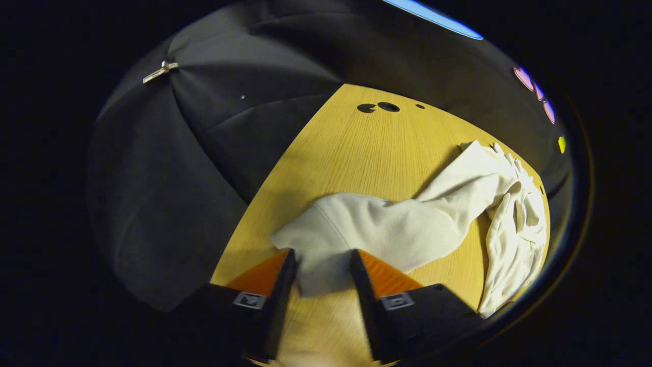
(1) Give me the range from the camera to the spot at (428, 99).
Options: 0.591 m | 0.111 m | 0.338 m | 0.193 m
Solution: 0.338 m
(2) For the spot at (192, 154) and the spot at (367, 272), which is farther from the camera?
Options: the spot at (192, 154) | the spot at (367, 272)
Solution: the spot at (192, 154)
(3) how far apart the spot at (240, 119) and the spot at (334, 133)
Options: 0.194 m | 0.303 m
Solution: 0.303 m
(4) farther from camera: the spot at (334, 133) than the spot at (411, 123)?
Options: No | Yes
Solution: No
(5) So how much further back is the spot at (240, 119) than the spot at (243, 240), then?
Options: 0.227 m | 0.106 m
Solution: 0.227 m
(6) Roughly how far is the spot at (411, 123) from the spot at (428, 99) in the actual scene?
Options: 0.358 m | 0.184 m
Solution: 0.184 m
